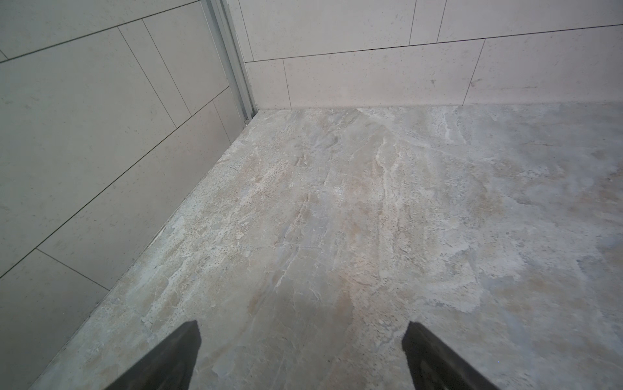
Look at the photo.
d(point 92,198, point 257,91) (cm) = 30.9
point 301,182 depth estimate (cm) = 26.1
point 257,91 depth (from camera) (cm) = 42.8
larger camera distance point 547,331 or point 254,21 = point 254,21
depth to point 381,44 (cm) = 32.5
depth of point 479,234 (cm) = 18.4
